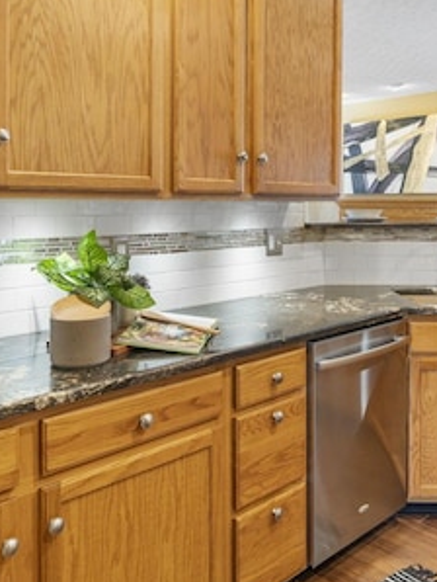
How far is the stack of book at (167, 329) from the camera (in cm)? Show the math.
Edges: (124, 327), (213, 337)
True size ≈ 25.5 cm
Size in the image = √((213 − 124)² + (337 − 327)²) = 90 px
Focal length ≈ 620 px
Depth = focal length × true size ÷ size in the image = 620 × 25.5 ÷ 90 = 175.7 cm
